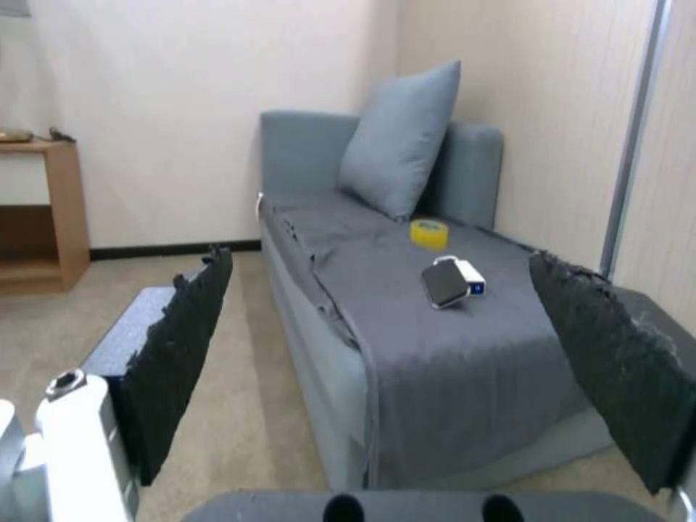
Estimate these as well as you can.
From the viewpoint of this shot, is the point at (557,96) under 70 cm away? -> Nope
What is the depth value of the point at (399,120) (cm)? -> 139.6 cm
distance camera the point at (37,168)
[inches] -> 51.3 in
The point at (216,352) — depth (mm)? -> 1165 mm
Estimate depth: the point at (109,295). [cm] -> 143.0 cm
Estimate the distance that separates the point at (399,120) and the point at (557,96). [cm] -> 54.5 cm
